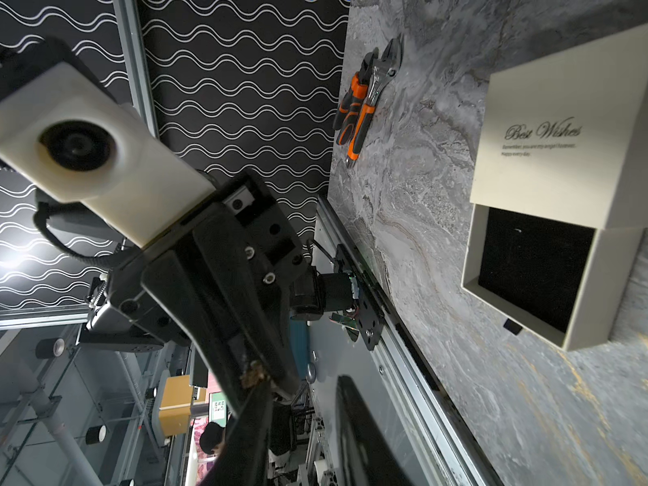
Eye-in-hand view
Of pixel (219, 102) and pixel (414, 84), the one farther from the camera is pixel (219, 102).
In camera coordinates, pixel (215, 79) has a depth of fifty-four centimetres.
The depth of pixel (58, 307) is sixty-eight centimetres.
